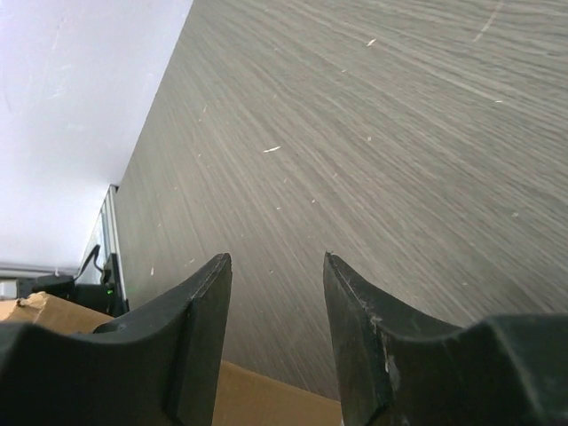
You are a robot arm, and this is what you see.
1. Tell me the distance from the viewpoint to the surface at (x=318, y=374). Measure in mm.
236 millimeters.
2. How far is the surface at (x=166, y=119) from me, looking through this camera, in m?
0.583 meters.
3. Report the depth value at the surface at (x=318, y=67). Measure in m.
0.295 meters.
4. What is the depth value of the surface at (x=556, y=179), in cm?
15.2 centimeters.
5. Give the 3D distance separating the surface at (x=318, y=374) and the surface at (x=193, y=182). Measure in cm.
29.8 centimeters.
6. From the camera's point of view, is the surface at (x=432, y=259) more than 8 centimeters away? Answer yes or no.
Yes.
